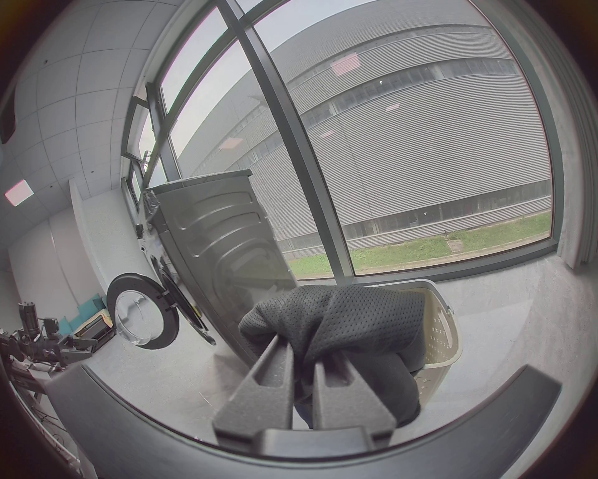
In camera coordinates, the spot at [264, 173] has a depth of 101.2 cm.
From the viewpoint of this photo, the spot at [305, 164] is 74.4 cm away.
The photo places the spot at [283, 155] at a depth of 89.6 cm.
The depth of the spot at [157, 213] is 32.3 cm.
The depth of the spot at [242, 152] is 102.7 cm.
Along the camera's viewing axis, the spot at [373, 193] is 79.0 cm out.
